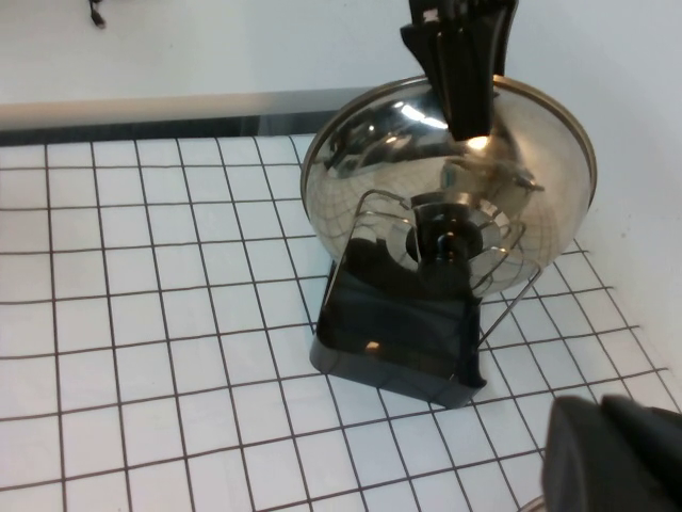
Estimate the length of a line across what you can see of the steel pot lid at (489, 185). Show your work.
Real span ≈ 19.1 cm
Edges: (314, 141), (586, 210)
Span in the image = √((586 − 314)² + (210 − 141)²) = 281 px
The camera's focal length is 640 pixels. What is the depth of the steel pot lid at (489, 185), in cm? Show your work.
Depth = focal length × real span / span in the image = 640 × 19.1 / 281 = 43.5 cm
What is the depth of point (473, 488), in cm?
50.6
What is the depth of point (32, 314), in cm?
50.7
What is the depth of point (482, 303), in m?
0.631
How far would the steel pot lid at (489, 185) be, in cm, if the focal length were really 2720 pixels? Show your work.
Depth = focal length × real span / span in the image = 2720 × 19.1 / 281 = 184.9 cm
